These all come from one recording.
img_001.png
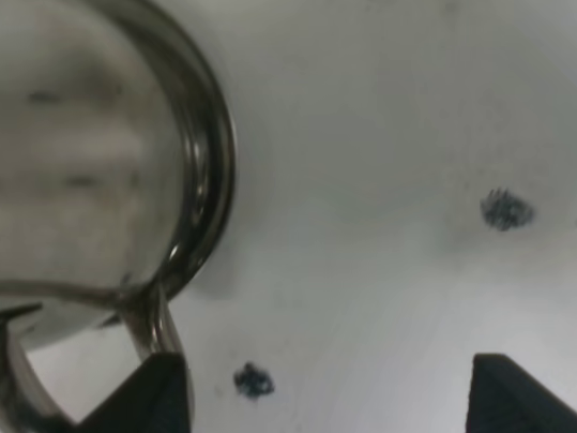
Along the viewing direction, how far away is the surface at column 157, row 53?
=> 175 mm
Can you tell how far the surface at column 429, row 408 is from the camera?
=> 170 mm
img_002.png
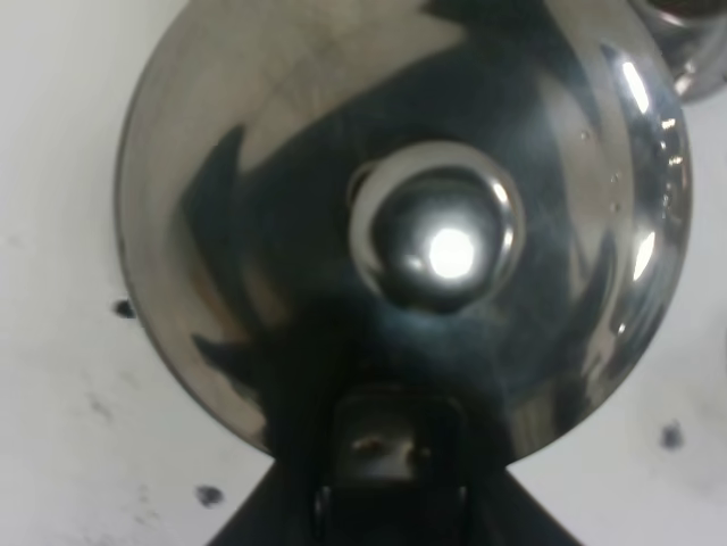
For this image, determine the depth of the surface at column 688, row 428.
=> 259 mm
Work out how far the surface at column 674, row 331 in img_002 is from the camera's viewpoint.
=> 265 mm
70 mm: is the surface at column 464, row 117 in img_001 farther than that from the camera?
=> Yes
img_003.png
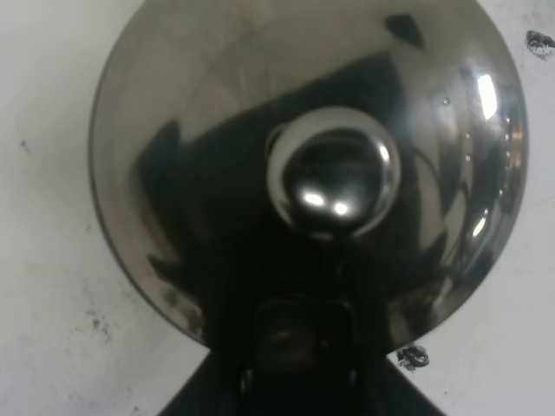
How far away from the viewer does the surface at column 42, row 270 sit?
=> 193 mm
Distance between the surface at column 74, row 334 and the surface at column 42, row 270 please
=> 26 mm
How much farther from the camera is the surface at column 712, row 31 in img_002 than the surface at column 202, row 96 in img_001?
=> 88 mm
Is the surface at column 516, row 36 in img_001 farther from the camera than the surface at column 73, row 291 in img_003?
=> No
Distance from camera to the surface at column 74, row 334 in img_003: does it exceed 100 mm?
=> Yes
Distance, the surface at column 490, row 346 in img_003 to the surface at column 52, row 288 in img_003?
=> 159 mm
